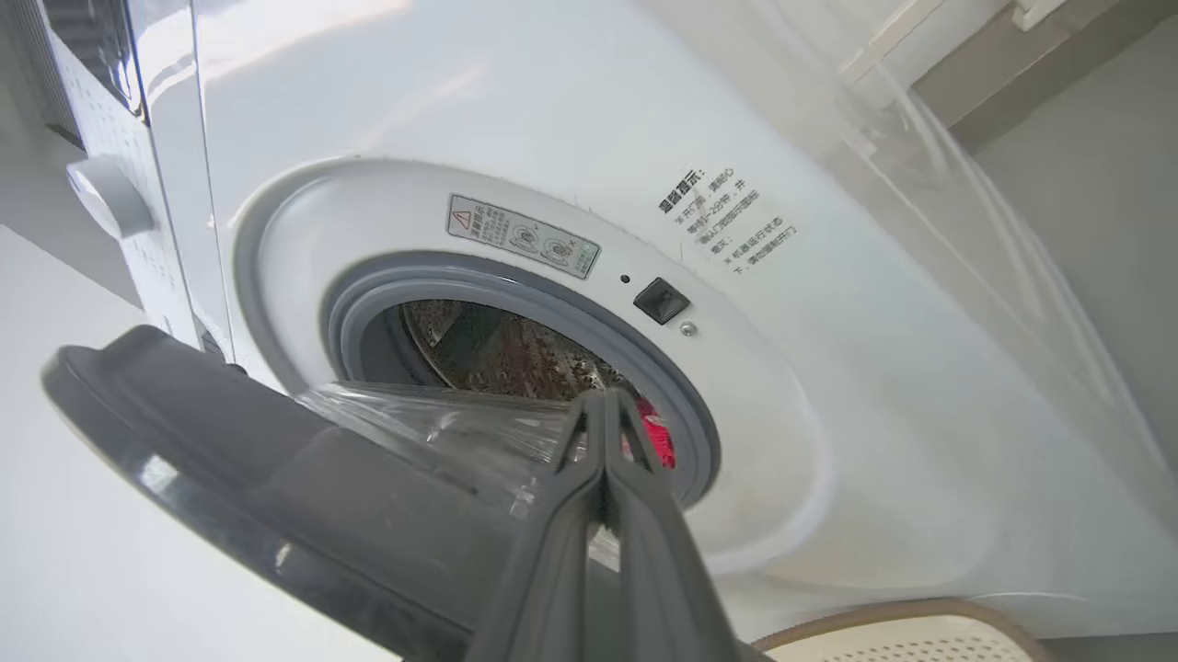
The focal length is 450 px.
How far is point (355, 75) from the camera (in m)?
0.178
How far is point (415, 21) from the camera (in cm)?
15.7
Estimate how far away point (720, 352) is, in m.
0.251
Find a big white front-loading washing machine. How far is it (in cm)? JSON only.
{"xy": [552, 110], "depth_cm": 16.5}
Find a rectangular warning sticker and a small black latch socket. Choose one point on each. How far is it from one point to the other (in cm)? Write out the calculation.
Rectangular warning sticker: pixel (524, 235), depth ≈ 23.5 cm
Small black latch socket: pixel (662, 301), depth ≈ 23.7 cm
Gap in the image plane ≈ 8.0 cm
Depth gap = 23.7 - 23.5 = 0.2 cm
Straight-line distance = √(gap in the image plane² + depth gap²) = √(8.0² + 0.2²) = 8.0 cm
